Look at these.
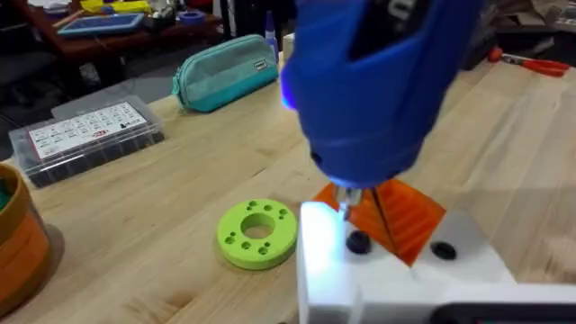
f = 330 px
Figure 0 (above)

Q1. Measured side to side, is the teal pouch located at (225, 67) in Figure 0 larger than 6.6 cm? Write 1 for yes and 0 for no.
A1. 1

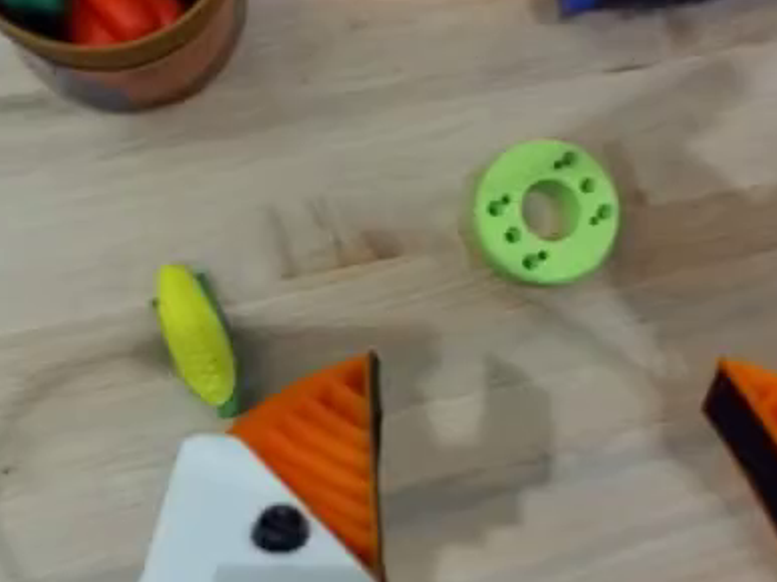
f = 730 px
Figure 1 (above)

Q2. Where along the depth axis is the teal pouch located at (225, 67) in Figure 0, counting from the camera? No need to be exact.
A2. 62 cm

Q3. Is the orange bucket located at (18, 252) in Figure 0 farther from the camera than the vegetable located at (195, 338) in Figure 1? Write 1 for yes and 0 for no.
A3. 0

